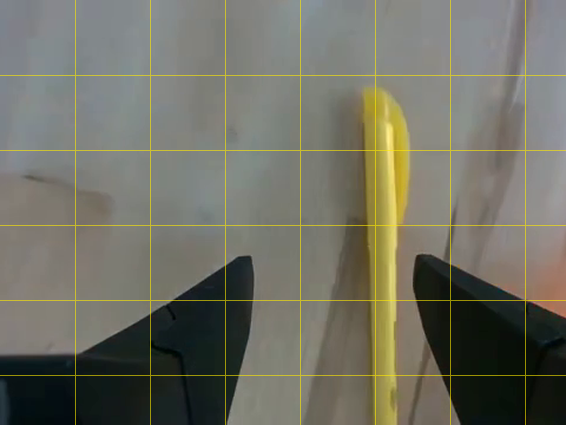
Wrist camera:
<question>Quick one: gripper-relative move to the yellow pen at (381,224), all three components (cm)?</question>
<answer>1.7 cm to the right, 0.0 cm up, 3.8 cm forward</answer>
